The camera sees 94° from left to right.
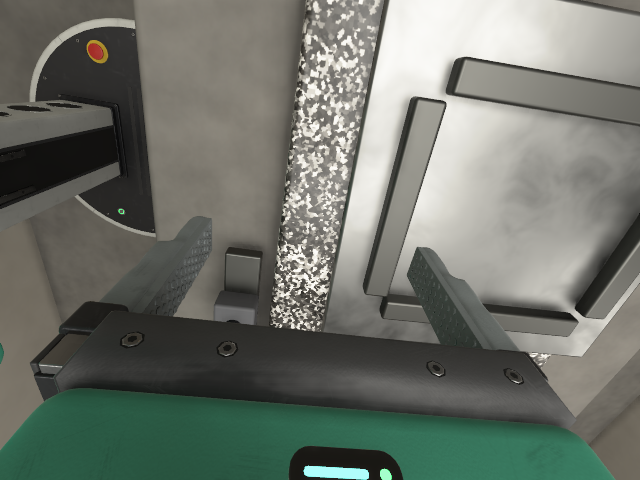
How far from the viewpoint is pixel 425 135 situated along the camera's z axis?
0.27 m

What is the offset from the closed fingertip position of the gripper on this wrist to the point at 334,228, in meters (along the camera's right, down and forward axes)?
(0.020, -0.018, 0.185)

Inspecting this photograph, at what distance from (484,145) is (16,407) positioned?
1.93 m

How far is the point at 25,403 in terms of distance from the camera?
1309 mm

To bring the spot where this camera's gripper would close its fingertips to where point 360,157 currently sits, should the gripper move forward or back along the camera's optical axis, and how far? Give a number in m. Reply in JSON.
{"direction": "forward", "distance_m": 0.137}

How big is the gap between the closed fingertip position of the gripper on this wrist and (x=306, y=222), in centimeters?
18.3

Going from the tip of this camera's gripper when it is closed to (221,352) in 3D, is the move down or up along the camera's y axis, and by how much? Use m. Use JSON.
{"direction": "down", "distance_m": 0.021}

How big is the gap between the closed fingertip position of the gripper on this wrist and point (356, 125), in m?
0.18

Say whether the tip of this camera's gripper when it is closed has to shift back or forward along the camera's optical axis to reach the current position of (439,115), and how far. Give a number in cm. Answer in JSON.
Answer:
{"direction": "forward", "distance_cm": 10.1}

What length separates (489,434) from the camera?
60 millimetres

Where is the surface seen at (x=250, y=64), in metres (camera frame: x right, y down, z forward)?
(-0.069, -0.174, 0.295)

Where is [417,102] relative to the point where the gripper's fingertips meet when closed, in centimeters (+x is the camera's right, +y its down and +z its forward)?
(8.8, -12.5, 9.6)

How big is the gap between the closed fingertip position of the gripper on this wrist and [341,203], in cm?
17.9

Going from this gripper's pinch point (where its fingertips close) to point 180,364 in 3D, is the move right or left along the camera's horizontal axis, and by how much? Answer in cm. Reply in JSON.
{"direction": "left", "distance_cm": 2.7}

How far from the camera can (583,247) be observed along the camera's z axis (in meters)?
0.36

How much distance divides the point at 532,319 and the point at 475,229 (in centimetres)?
15.3

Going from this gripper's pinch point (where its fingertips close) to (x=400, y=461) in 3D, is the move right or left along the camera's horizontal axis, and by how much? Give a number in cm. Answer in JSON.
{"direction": "right", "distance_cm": 1.7}

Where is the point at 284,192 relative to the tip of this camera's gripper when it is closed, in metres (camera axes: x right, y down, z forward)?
(-0.037, -0.058, 0.167)

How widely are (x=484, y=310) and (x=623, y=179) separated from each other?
338 mm

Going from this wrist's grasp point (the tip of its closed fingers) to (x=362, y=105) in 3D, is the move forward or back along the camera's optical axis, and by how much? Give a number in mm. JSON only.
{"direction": "forward", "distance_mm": 124}
